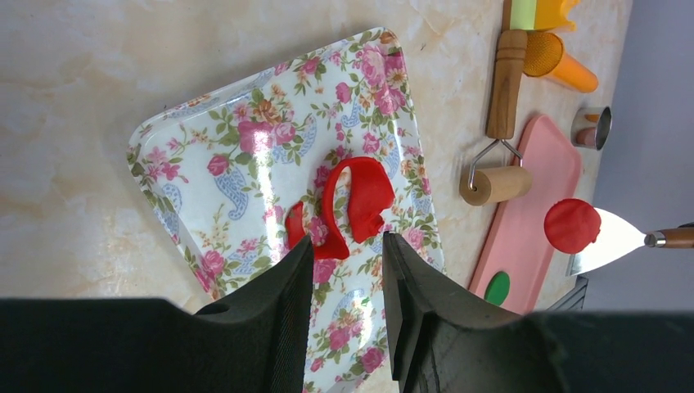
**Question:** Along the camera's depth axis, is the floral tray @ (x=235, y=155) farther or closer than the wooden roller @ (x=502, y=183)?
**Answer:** Closer.

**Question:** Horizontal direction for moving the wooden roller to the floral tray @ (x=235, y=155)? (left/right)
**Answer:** Left.

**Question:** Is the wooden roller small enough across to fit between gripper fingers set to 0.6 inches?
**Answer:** No.

